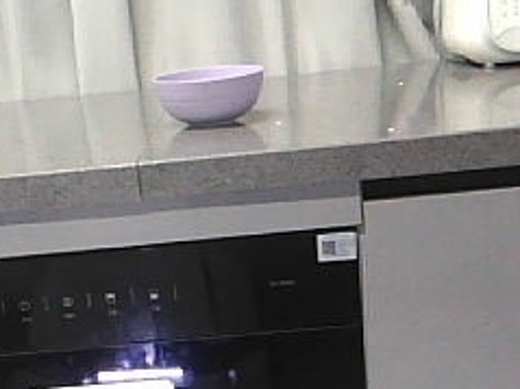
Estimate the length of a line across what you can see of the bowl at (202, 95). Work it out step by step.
Actual size ≈ 12.0 cm
Endpoints: (157, 95), (257, 95)
Apparent size = 257 - 157 = 100 px
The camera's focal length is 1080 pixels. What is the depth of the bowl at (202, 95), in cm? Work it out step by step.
Depth = focal length * actual size / apparent size = 1080 * 12.0 / 100 = 129.6 cm
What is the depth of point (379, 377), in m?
1.198
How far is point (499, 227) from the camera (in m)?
1.127
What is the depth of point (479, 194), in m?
1.117
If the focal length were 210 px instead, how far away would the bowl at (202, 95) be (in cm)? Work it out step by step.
Depth = focal length * actual size / apparent size = 210 * 12.0 / 100 = 25.2 cm
